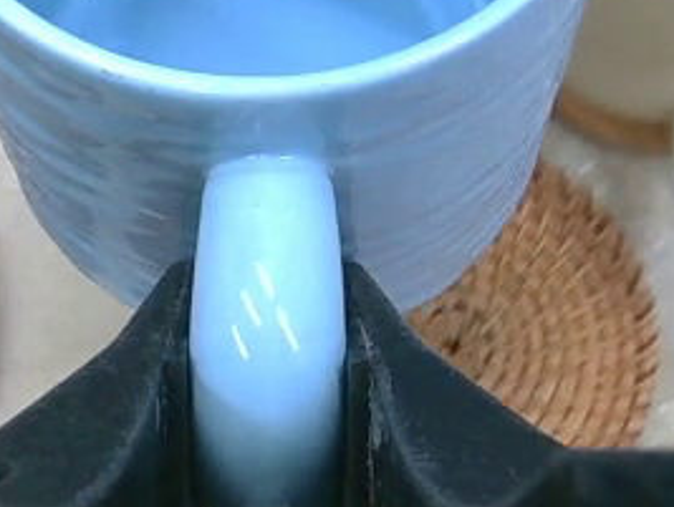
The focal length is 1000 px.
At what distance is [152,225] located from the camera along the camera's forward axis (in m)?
0.13

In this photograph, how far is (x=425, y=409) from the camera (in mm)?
92

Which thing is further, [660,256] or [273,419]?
[660,256]

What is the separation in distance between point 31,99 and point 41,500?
6.4 cm

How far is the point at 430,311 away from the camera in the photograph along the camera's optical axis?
262 mm

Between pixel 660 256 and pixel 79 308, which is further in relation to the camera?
pixel 660 256

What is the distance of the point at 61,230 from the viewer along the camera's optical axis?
0.510 feet

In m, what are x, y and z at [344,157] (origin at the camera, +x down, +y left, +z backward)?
(-0.011, -0.001, -0.116)

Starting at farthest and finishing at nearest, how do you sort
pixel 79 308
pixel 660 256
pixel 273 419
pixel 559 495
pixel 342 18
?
pixel 660 256, pixel 79 308, pixel 342 18, pixel 273 419, pixel 559 495

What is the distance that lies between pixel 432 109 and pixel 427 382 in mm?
32

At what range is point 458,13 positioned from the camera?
0.19 m

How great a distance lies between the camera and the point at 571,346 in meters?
0.27

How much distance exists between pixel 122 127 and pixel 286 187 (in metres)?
0.02

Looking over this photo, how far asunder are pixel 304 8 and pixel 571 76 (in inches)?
4.03

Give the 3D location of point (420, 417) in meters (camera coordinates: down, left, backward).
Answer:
(0.014, -0.007, -0.090)

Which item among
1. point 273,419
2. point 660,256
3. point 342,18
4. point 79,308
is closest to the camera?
point 273,419

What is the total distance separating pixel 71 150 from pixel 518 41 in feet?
0.18

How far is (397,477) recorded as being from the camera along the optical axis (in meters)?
0.08

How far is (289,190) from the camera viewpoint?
0.11m

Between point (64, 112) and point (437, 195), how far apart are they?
0.163ft

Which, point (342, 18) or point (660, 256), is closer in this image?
point (342, 18)

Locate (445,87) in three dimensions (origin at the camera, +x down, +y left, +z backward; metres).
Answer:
(-0.019, -0.012, -0.110)

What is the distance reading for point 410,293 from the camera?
16.3cm
